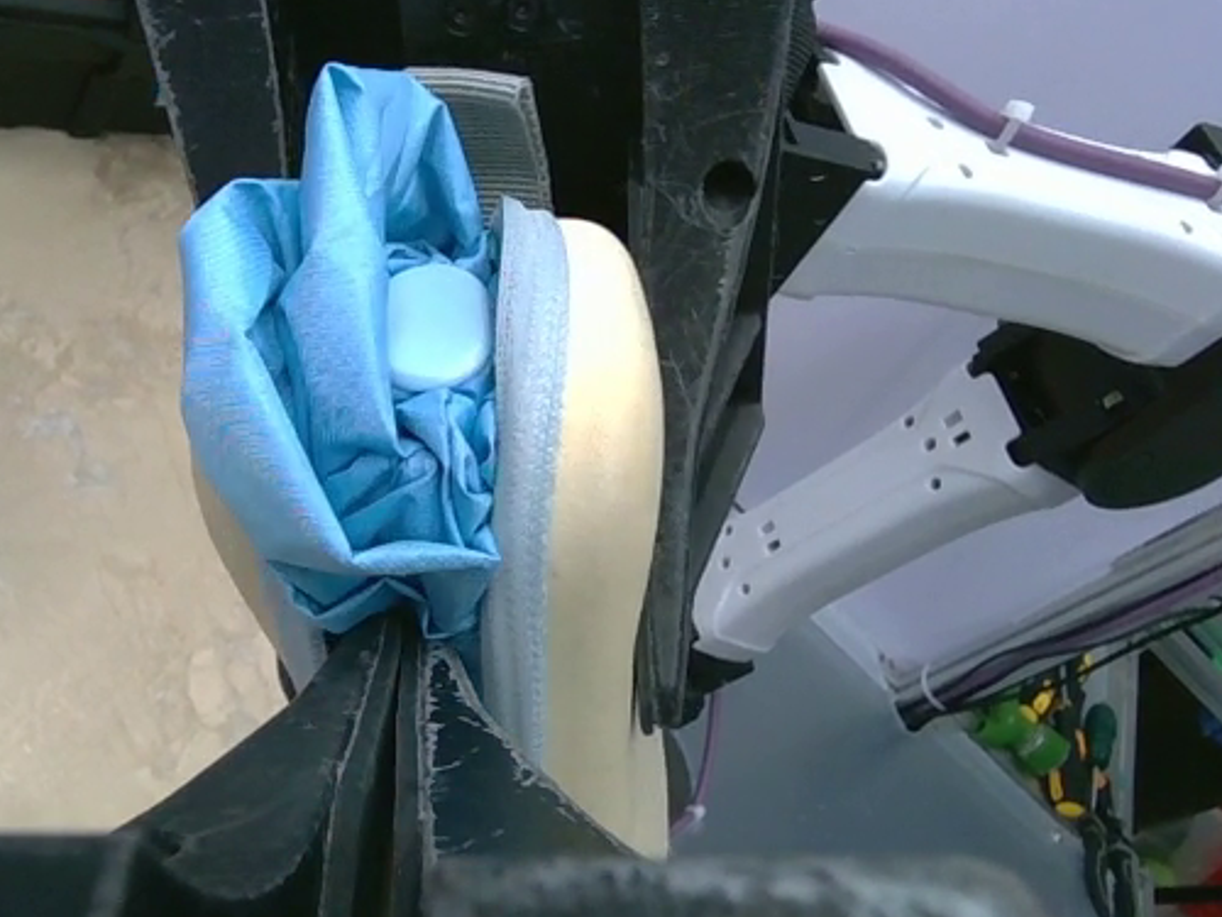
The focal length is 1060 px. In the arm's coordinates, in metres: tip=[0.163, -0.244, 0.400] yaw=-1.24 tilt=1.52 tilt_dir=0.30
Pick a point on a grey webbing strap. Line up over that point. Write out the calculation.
Grey webbing strap: pixel (492, 101)
Where the gripper would land: (405, 633)
Error right in the image ≈ -0.007 m, after correcting for the viewing angle (in raw pixels, the point is right of the landing spot)
Error up in the image ≈ 0.078 m
Image right, in the arm's axes = (cos(yaw), sin(yaw)) = (cos(-1.24), sin(-1.24)) = (0.325, -0.946)
Image up, in the arm's axes = (-sin(yaw), cos(yaw)) = (0.946, 0.325)
Move = error right · image right + error up · image up = -0.007 · (0.325, -0.946) + 0.078 · (0.946, 0.325) = (0.072, 0.032) m
Target = tip + move = (0.163, -0.244) + (0.072, 0.032) = (0.235, -0.212) m
Distance to move = √(0.072² + 0.032²) = 0.079 m
Lined up before moving (within 0.02 m)? 0.079 ≥ 0.02, so no
